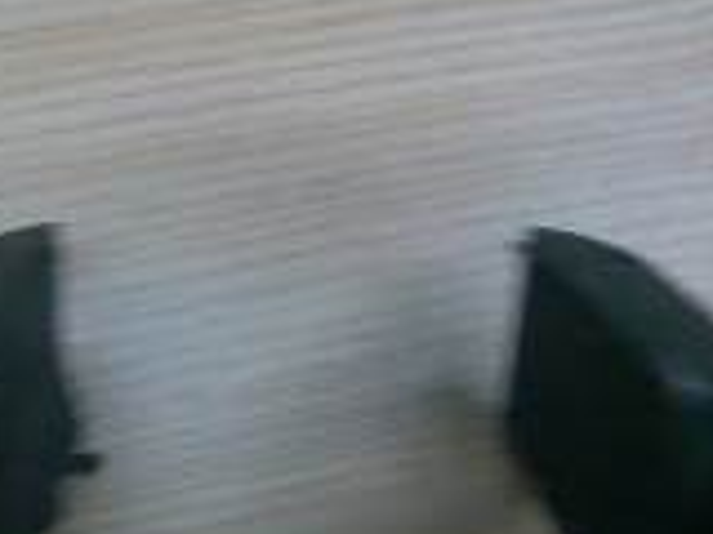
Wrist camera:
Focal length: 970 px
**Question:** So how far away from us is the spot at (345, 389) in this picture (cm)? Just the number.
**Answer:** 11.0

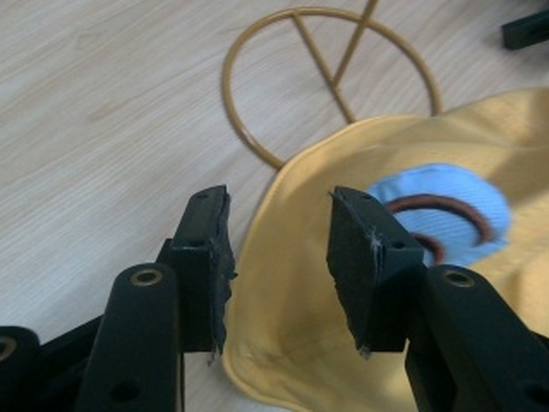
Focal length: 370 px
**Question:** So how far away from us is the spot at (129, 383) in this picture (cm)? Just the number.
**Answer:** 4.8

